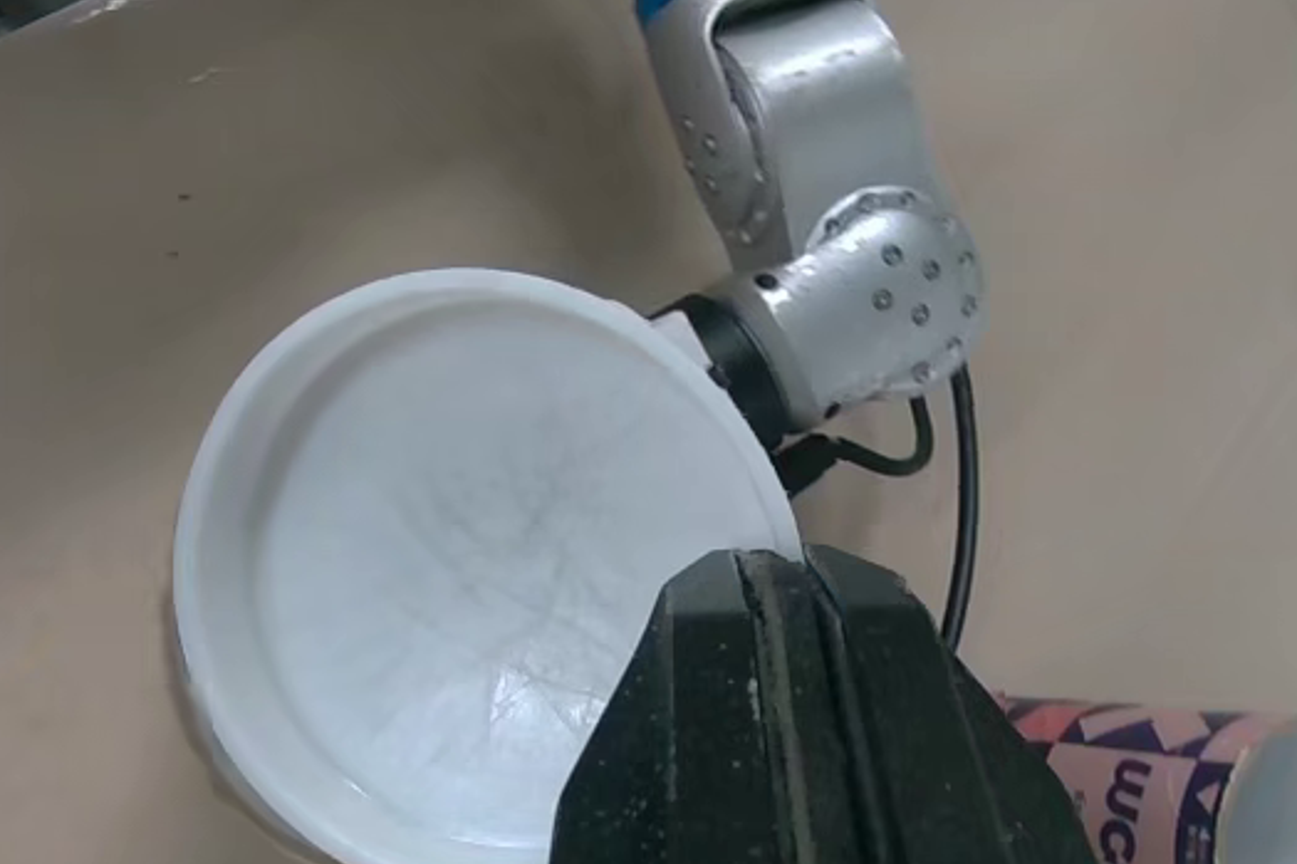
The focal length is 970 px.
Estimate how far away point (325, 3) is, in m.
0.266
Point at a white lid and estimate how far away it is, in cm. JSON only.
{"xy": [454, 483], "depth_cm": 10.9}
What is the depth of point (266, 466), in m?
0.103
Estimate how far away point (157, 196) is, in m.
0.242
